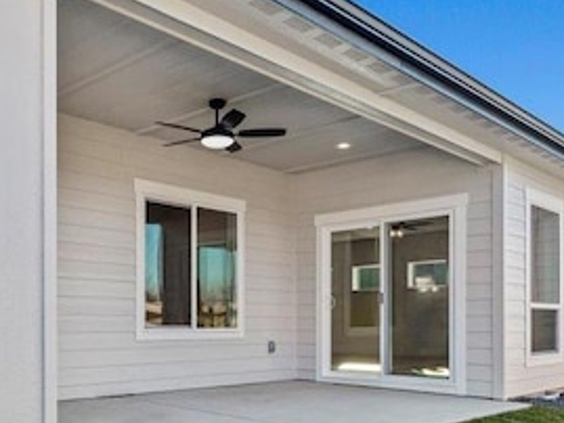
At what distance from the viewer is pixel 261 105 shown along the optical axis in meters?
5.66

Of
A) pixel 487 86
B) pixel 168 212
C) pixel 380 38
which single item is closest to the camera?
pixel 380 38

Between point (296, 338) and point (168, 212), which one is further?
point (296, 338)

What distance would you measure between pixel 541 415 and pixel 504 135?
8.41 ft

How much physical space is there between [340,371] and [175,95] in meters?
3.98

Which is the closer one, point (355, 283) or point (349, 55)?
point (349, 55)

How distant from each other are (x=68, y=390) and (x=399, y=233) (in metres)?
4.01

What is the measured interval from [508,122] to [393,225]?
1.82 metres

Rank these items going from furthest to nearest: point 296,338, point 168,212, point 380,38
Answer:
1. point 296,338
2. point 168,212
3. point 380,38

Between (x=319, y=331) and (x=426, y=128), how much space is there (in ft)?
9.82

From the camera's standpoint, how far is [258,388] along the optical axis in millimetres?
6905

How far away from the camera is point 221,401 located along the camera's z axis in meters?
5.87

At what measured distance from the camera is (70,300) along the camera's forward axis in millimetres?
5683

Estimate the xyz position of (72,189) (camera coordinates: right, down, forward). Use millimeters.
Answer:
(-1972, -205, 5823)

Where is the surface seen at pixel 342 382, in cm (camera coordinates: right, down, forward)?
(69, 201, 750)

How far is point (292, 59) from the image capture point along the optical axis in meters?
4.41

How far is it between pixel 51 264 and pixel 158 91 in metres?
2.73

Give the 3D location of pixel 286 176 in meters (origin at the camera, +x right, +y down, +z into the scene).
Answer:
(0.02, -0.41, 8.14)

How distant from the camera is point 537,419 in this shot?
18.4ft

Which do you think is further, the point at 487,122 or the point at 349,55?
the point at 487,122

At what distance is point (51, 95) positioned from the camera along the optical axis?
289 cm

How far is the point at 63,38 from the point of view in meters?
4.16

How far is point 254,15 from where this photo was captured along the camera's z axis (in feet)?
12.6
